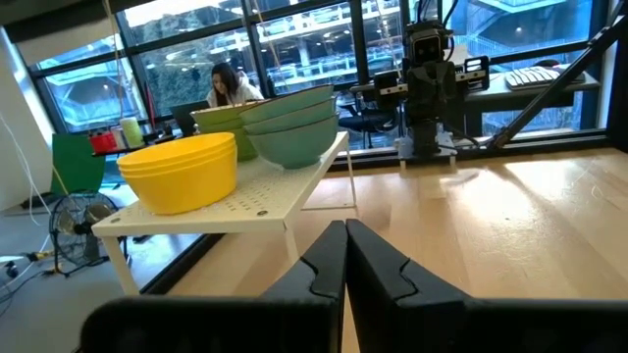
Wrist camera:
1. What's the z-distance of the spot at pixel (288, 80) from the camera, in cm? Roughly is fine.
323 cm
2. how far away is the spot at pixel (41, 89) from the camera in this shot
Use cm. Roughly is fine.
358 cm
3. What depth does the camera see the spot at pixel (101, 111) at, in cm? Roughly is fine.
364 cm
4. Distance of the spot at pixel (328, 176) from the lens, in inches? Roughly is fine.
31 in
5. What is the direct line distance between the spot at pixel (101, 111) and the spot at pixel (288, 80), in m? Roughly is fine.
2.26 m
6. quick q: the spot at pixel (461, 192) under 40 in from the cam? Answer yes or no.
Yes
